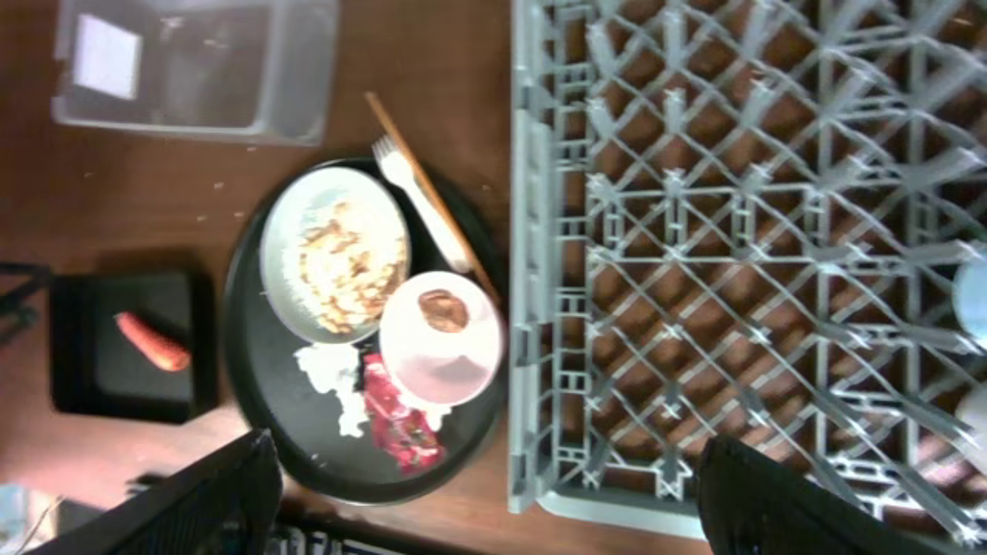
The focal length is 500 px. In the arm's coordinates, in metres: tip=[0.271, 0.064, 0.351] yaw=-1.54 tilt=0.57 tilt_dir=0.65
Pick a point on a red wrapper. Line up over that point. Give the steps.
Red wrapper: pixel (406, 438)
Where the gripper would land: (637, 329)
Gap right in the picture ≈ -0.215 m
Gap up in the picture ≈ -0.111 m
Picture right, in the arm's axes = (cos(yaw), sin(yaw)) = (cos(-1.54), sin(-1.54)) = (0.031, -1.000)
Picture up, in the arm's axes = (-sin(yaw), cos(yaw)) = (1.000, 0.031)
Move = gap right × picture right + gap up × picture up = -0.215 × (0.031, -1.000) + (-0.111) × (1.000, 0.031) = (-0.118, 0.212) m
New position = tip + move = (0.271, 0.064) + (-0.118, 0.212) = (0.153, 0.276) m
Distance to move = √((-0.118)² + 0.212²) = 0.243 m
Lined up before moving (within 0.02 m)? 0.243 ≥ 0.02, so no
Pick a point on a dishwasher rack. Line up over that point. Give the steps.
Dishwasher rack: pixel (748, 190)
Where the gripper would land: (637, 329)
Gap right in the picture ≈ 0.084 m
Gap up in the picture ≈ 0.111 m
Picture right, in the arm's axes = (cos(yaw), sin(yaw)) = (cos(-1.54), sin(-1.54)) = (0.031, -1.000)
Picture up, in the arm's axes = (-sin(yaw), cos(yaw)) = (1.000, 0.031)
Move = gap right × picture right + gap up × picture up = 0.084 × (0.031, -1.000) + 0.111 × (1.000, 0.031) = (0.114, -0.081) m
New position = tip + move = (0.271, 0.064) + (0.114, -0.081) = (0.385, -0.017) m
Distance to move = √(0.114² + (-0.081)²) = 0.140 m
Lined up before moving (within 0.02 m)? 0.140 ≥ 0.02, so no
